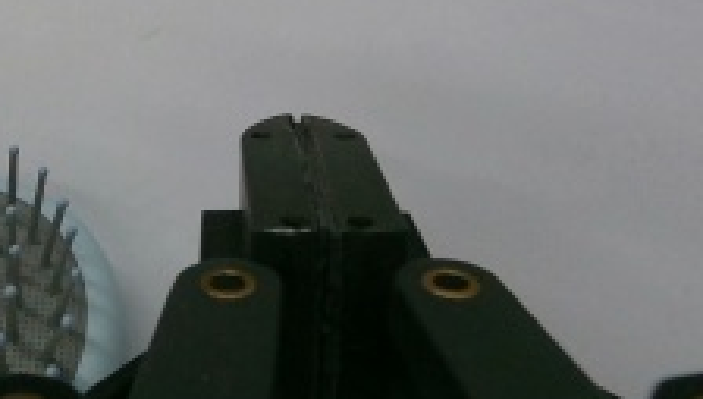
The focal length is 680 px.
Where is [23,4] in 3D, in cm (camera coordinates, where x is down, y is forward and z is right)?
(-5.5, 17.7, -9.3)

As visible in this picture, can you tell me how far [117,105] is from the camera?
16.0 cm

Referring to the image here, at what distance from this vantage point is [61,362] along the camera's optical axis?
101mm

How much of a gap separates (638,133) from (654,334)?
49mm

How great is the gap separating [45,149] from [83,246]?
3.2 cm

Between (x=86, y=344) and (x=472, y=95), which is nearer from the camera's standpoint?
(x=86, y=344)

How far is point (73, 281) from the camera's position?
0.410ft

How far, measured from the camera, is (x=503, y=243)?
14.8cm

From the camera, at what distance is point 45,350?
115mm

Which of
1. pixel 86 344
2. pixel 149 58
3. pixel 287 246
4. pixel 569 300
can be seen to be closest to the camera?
pixel 287 246

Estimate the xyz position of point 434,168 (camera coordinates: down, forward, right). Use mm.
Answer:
(-7, 158, 18)

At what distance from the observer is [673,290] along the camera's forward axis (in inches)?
5.75

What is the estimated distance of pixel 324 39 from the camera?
17.8 centimetres

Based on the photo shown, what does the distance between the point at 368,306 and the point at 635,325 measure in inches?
3.18

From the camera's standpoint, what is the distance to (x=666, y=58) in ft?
0.597

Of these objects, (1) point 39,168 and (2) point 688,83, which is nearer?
(1) point 39,168

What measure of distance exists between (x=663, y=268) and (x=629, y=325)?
1.5 centimetres

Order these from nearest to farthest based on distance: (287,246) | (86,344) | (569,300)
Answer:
(287,246) < (86,344) < (569,300)

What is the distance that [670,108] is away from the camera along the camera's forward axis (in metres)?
0.173

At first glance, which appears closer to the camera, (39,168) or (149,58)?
(39,168)

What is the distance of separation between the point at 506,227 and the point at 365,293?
7.8cm

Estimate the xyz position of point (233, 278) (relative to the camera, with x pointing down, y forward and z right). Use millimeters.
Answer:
(8, 72, -13)

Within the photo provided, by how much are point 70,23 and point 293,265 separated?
132 mm
